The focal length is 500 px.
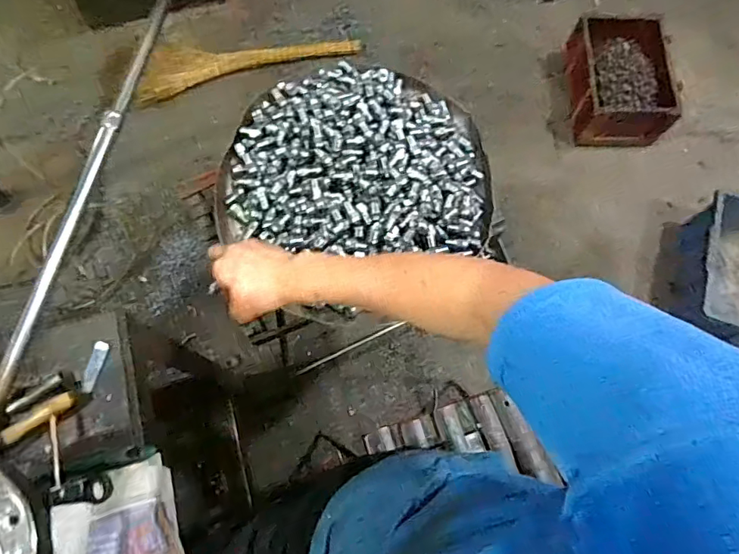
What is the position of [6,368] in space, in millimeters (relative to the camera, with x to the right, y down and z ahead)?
(-329, 83, 453)

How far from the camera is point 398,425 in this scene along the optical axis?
69.5 centimetres

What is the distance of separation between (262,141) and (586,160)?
3.792ft

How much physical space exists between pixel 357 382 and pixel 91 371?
2.570 ft

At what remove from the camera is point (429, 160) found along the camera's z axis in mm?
684

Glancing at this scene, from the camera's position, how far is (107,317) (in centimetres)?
59.8

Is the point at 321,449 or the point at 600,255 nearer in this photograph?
the point at 321,449

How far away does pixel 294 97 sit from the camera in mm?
726

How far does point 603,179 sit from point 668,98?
29.3 cm

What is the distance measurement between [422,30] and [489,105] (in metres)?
0.372

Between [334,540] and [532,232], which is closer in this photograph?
[334,540]

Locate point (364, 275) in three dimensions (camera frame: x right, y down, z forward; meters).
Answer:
(-0.004, -0.001, 0.442)

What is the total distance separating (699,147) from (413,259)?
151.9 cm

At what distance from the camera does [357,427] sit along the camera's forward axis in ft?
4.083

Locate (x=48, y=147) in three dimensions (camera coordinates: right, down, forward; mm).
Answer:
(-947, -380, 1471)

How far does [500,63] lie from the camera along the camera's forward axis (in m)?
1.585

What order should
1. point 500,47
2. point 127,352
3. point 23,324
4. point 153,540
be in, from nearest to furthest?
point 23,324 < point 153,540 < point 127,352 < point 500,47

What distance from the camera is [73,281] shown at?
4.412 ft

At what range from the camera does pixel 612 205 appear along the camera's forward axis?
4.830 ft

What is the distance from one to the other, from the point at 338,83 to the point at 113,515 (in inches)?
24.12

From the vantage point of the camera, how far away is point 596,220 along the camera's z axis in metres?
1.478

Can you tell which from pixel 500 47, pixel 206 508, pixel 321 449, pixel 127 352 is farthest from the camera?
pixel 500 47
